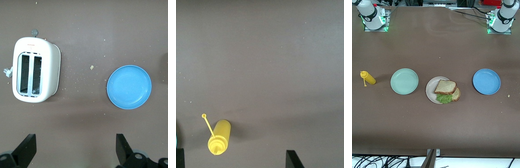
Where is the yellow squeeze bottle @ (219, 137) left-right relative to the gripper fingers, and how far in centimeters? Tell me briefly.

5.6 centimetres left, more or less.

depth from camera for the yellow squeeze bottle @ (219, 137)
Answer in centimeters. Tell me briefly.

Depth: 41.5 centimetres.

